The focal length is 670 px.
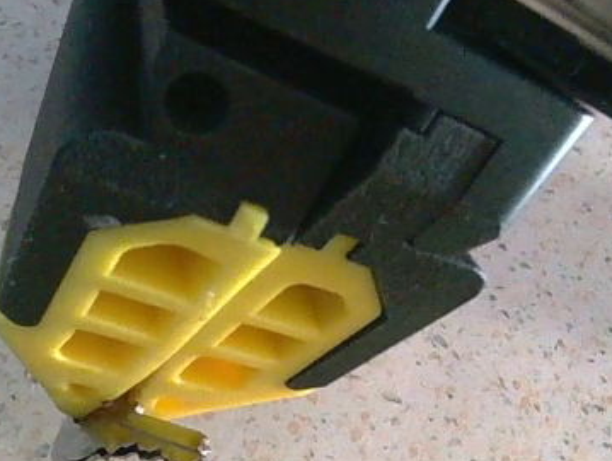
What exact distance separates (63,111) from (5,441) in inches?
4.72

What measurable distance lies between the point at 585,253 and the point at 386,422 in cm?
10.9

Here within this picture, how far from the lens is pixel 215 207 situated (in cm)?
6.6

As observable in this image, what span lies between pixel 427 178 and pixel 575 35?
1.9cm

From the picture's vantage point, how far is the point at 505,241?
0.781 feet

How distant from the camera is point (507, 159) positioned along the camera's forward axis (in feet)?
0.214

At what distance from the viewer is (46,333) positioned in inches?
3.27

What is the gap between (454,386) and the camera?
206 mm

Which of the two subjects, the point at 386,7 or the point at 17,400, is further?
the point at 17,400

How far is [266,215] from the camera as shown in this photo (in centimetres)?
6.8

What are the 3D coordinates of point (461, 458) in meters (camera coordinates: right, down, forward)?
(0.046, 0.067, 0.196)

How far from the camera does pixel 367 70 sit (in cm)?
5.7

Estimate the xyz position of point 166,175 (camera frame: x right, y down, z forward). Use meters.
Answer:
(-0.013, -0.005, 0.063)

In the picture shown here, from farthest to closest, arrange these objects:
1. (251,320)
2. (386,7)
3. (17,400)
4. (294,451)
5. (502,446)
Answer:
1. (502,446)
2. (294,451)
3. (17,400)
4. (251,320)
5. (386,7)

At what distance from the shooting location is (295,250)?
73 mm

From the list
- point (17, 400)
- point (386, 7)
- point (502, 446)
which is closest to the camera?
point (386, 7)

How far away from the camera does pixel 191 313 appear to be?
0.080 meters

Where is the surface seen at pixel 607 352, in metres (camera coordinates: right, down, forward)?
(0.103, 0.042, 0.234)

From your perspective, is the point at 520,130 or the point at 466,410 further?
the point at 466,410

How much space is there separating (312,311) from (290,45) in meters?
0.038

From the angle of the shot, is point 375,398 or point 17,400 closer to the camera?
point 17,400

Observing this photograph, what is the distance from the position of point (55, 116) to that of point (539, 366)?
7.67 inches
